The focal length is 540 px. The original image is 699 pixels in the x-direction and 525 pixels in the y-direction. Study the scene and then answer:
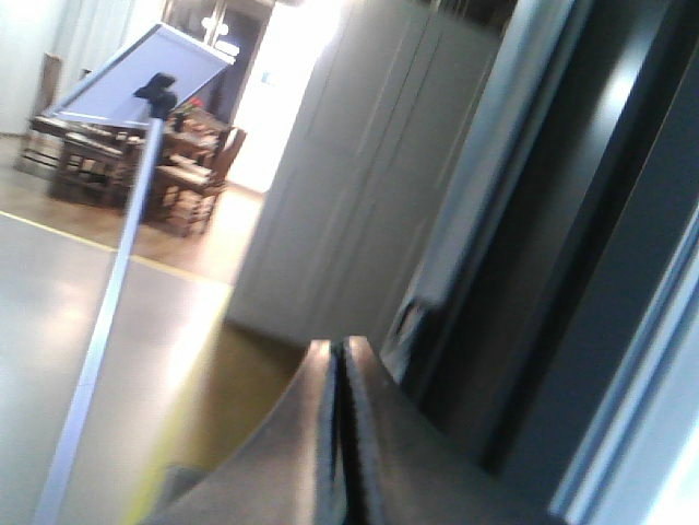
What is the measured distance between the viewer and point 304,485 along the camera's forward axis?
66 millimetres

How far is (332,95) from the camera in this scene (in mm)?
2859

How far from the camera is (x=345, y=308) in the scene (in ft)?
10.062

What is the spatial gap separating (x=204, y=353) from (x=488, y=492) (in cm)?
269.5

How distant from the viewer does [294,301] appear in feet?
10.184

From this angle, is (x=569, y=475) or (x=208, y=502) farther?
(x=569, y=475)

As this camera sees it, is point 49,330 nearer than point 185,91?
No

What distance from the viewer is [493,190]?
3.608 feet

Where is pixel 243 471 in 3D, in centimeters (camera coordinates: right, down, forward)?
(-1.2, 3.0, 7.0)

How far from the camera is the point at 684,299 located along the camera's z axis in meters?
0.507

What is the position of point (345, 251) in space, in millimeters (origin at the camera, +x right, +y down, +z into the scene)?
(48, 62, 3043)

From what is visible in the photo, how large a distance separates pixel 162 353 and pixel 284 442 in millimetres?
2605

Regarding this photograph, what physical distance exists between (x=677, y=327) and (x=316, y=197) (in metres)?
2.565

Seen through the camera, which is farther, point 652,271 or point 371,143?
point 371,143

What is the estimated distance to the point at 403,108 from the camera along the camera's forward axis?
9.551 feet

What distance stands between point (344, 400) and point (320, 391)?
1.1cm

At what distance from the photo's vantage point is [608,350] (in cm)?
41.9
